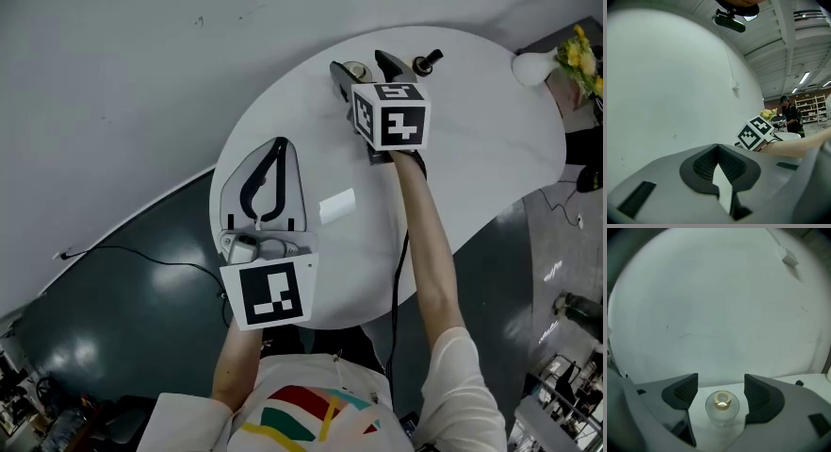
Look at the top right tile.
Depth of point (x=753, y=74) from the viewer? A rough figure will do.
About 5 ft.

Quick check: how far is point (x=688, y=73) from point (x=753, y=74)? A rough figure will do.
About 6 ft.

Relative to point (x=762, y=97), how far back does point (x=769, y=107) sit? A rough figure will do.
About 8 ft.

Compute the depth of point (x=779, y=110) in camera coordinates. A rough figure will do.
About 13 ft.

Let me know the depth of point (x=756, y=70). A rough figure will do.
About 6 ft.

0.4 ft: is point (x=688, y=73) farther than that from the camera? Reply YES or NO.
YES.

